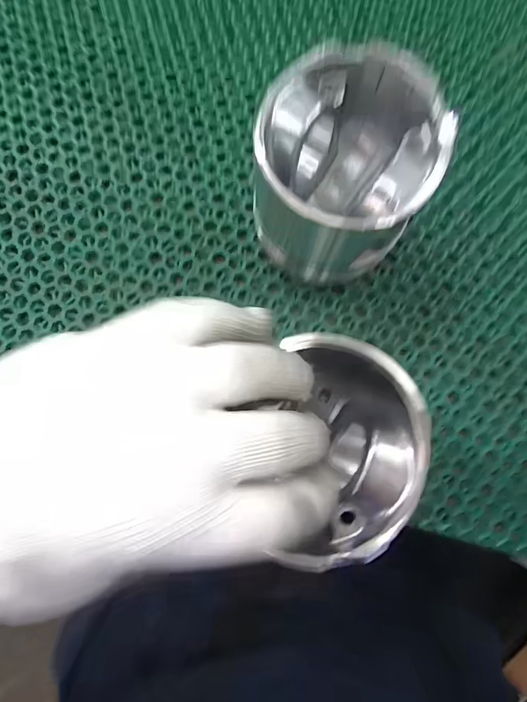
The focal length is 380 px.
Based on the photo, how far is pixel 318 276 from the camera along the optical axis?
10.25 inches

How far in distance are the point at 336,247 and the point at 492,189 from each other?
0.398 feet

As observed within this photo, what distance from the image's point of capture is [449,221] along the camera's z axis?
26.8cm

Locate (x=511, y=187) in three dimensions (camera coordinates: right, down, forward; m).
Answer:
(0.175, -0.115, 0.271)

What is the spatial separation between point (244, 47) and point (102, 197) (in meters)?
0.155

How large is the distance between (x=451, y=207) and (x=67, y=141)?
274mm

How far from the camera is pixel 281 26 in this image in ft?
0.947

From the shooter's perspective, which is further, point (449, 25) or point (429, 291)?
point (449, 25)

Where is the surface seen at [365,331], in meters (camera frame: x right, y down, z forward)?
(0.069, -0.013, 0.258)

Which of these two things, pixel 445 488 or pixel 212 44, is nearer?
pixel 445 488

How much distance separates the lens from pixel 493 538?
0.773ft

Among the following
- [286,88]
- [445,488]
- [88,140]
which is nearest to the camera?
[286,88]

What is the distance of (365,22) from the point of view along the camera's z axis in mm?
290

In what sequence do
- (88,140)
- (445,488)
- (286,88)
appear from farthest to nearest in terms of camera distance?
(88,140), (445,488), (286,88)

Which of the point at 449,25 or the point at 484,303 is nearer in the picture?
the point at 484,303

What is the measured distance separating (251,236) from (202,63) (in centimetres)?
13.9

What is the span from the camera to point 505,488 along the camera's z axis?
243 millimetres

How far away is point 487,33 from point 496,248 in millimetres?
173

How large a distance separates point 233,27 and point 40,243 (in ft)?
0.705

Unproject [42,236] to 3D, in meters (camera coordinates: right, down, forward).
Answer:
(-0.150, -0.078, 0.262)

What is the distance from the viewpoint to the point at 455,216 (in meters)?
0.268

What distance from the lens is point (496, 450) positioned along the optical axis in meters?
0.246

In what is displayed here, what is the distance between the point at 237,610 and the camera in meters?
0.298
